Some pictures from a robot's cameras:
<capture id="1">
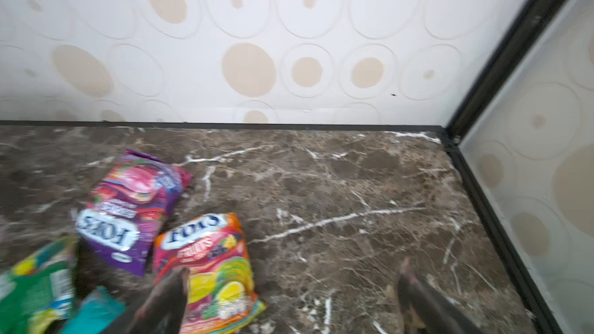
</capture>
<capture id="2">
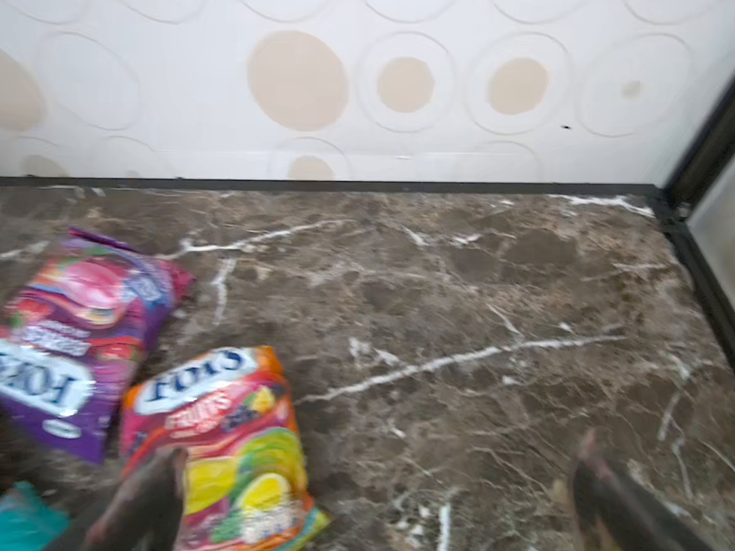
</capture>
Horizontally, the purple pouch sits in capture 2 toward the left.
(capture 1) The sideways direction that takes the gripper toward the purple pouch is left.
